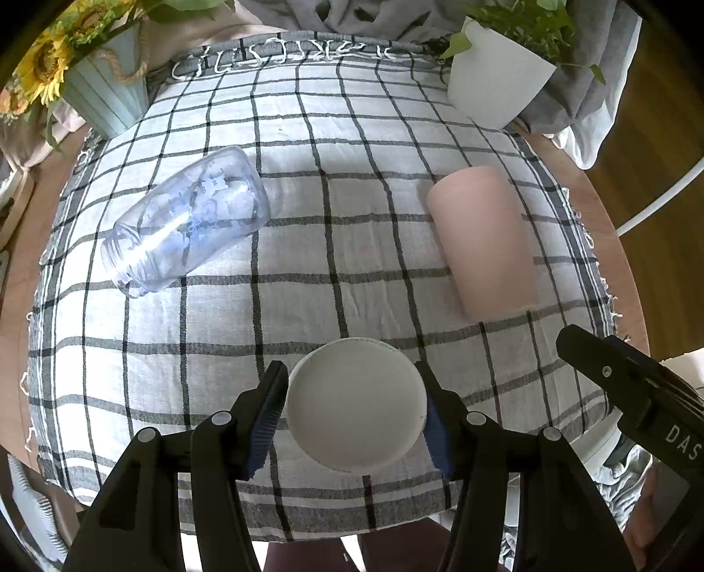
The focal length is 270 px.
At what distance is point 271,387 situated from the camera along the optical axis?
0.284 ft

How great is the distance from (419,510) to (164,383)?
0.21 m

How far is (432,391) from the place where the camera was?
83 mm

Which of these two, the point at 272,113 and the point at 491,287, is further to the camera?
the point at 272,113

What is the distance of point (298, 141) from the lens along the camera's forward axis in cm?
23.5

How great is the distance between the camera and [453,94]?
0.961 ft

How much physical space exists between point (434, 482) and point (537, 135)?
536 millimetres

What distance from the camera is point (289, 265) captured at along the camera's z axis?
194mm

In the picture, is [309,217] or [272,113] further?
[272,113]

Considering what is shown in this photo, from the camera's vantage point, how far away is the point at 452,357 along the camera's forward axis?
0.19 metres

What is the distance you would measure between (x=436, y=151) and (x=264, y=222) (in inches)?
8.08

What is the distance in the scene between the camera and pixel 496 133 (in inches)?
11.46

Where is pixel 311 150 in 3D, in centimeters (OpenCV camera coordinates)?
(-3.6, -14.3, 23.3)

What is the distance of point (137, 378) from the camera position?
0.15m

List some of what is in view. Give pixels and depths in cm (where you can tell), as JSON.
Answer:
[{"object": "white cup", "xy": [355, 402], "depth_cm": 8.0}, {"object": "checked cloth", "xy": [352, 176], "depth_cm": 22.7}, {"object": "clear jar", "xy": [185, 222]}]

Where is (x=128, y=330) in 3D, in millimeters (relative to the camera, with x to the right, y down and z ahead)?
(-175, 25, 161)

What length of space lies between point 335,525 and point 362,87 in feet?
1.53

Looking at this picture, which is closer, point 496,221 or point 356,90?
point 496,221
